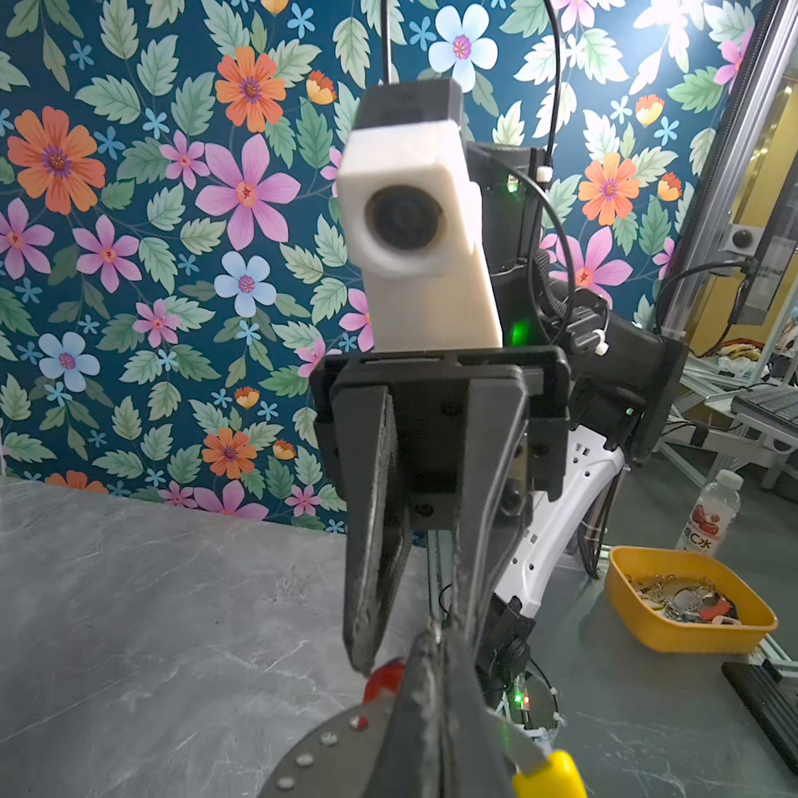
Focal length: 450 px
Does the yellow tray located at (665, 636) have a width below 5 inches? No.
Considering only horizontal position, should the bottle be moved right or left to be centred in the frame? Left.
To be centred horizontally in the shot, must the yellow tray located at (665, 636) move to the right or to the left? Left.
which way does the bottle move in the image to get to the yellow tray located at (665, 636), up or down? Down.
